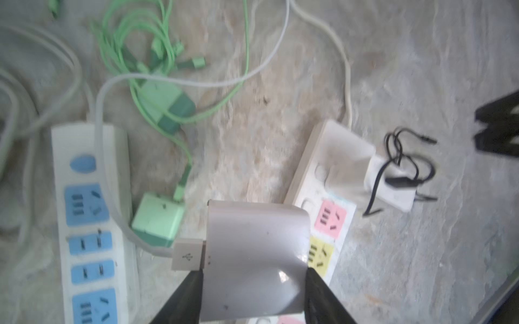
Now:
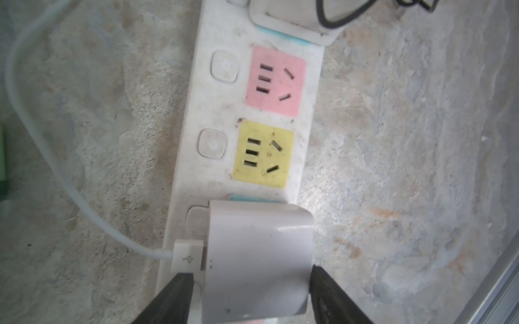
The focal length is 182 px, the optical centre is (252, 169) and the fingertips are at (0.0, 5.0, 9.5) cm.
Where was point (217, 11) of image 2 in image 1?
[310, 181]
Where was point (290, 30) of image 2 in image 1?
[342, 195]
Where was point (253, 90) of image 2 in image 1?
[318, 221]
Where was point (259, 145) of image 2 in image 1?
[315, 250]
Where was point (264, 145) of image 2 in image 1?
[318, 251]
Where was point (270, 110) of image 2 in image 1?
[324, 233]
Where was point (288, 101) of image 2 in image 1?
[334, 230]
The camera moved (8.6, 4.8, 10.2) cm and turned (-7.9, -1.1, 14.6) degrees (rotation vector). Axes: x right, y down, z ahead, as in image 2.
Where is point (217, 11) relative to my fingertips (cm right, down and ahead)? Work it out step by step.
Same point in image 1: (310, 181)
Lens distortion: small
Corrected for the turn = (310, 181) rotated by (7.9, 1.1, -14.6) degrees = (312, 140)
Parallax in y = 140 - 11 = 129 px
Pixels from centre = 140 - 169 = -29 px
Depth = (focal length × move down - pixels from centre × move ahead) / parallax = (182 × 4.8 - (-29) × 10.2) / 129 = (873.6 - (-295.8)) / 129 = 1169.4 / 129 = 9.1 cm
Right of the camera ≈ -1.7 cm
Down from the camera ≈ -7.4 cm
From the fingertips = (right, down, depth) - fingertips = (-1.7, -7.4, 9.1) - (0.0, 5.0, 9.5) = (-1.7, -12.4, -0.4) cm
Between the fingers? no
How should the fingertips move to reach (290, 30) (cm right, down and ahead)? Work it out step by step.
Same point in image 1: (342, 195)
Lens distortion: small, but non-square pixels can throw off triangulation
Depth ≈ 10.4 cm
Right of the camera ≈ 2.2 cm
Down from the camera ≈ -7.5 cm
From the fingertips = (right, down, depth) - fingertips = (2.2, -7.5, 10.4) - (0.0, 5.0, 9.5) = (2.2, -12.5, 0.9) cm
Between the fingers? no
